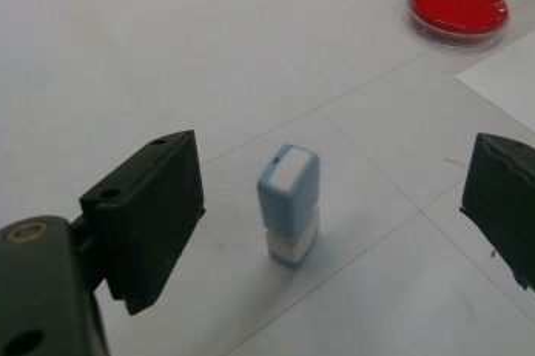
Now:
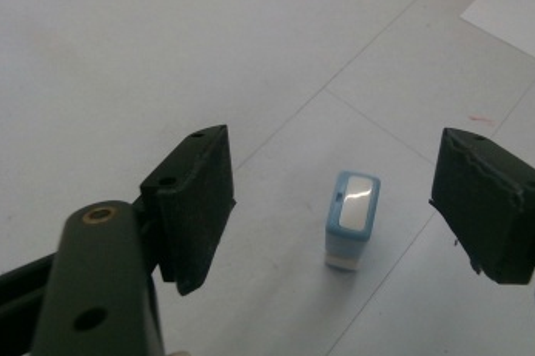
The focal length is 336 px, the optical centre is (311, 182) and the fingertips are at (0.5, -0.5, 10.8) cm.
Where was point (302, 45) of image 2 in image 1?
[308, 73]
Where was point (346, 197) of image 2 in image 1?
[282, 161]
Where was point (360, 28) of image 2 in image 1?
[362, 69]
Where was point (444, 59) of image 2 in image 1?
[433, 107]
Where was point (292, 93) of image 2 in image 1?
[286, 107]
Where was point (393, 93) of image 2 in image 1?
[379, 125]
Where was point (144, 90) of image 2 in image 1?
[160, 81]
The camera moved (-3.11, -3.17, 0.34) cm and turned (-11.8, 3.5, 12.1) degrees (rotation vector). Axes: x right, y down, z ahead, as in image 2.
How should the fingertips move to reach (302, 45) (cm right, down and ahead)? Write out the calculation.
Match in image 1: (308, 73)
Lens distortion: small
Corrected for the turn = (308, 73) rotated by (11.8, -3.5, -12.1) degrees = (253, -5)
Parallax in y = -5 − 45 = -50 px
Pixels from centre = -5 − 182 = -187 px
Depth = (focal length × move down − pixels from centre × move ahead) ÷ parallax = (336 × (-3.17) − (-187) × 0.34) ÷ (-50) = (-1065.12 − (-63.58)) ÷ (-50) = -1001.54 ÷ (-50) = 20.0 cm
Right of the camera = (x − centre x) × depth ÷ focal length = (302 − 311) × 20.0 ÷ 336 = -0.5 cm
Down from the camera = (y − centre y) × depth ÷ focal length = (45 − 182) × 20.0 ÷ 336 = -8.2 cm
Offset = (right, down, depth) − fingertips = (-0.5, -8.2, 20.0) − (0.5, -0.5, 10.8) = (-1.0, -7.7, 9.2) cm
Between the fingers? no
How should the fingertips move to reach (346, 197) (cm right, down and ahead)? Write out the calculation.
Match in image 1: (282, 161)
Lens distortion: small
Corrected for the turn = (282, 161) rotated by (11.8, -3.5, -12.1) degrees = (249, 99)
Parallax in y = 99 − 197 = -98 px
Pixels from centre = 99 − 182 = -83 px
Depth = (focal length × move down − pixels from centre × move ahead) ÷ parallax = (336 × (-3.17) − (-83) × 0.34) ÷ (-98) = (-1065.12 − (-28.22)) ÷ (-98) = -1036.9 ÷ (-98) = 10.6 cm
Right of the camera = (x − centre x) × depth ÷ focal length = (346 − 311) × 10.6 ÷ 336 = 1.1 cm
Down from the camera = (y − centre y) × depth ÷ focal length = (197 − 182) × 10.6 ÷ 336 = 0.5 cm
Offset = (right, down, depth) − fingertips = (1.1, 0.5, 10.6) − (0.5, -0.5, 10.8) = (0.6, 1.0, -0.2) cm
Between the fingers? yes
